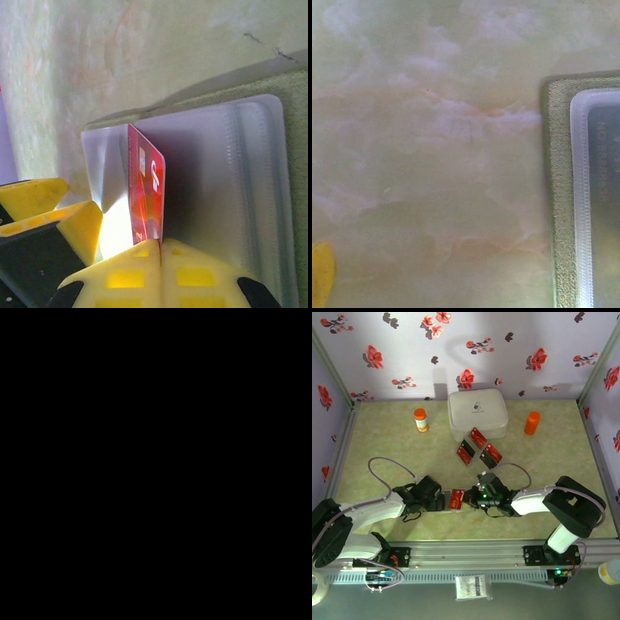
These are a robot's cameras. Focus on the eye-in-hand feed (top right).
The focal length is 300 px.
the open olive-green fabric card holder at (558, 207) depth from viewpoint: 3.9 inches
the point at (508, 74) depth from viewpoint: 3.8 inches
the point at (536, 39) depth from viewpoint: 3.7 inches
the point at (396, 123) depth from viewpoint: 3.7 inches
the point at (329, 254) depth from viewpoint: 3.7 inches
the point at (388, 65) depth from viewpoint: 3.7 inches
